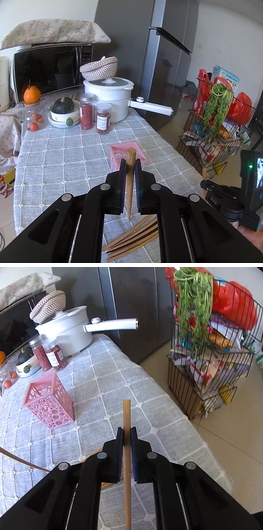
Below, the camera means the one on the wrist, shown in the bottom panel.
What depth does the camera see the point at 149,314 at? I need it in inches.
27.0 in.
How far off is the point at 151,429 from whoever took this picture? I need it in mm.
231 mm.
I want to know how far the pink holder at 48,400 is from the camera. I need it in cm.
19.2 cm.
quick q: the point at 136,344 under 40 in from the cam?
Yes.
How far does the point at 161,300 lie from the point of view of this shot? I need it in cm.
71.0 cm.
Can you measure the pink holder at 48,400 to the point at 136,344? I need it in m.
0.679 m.
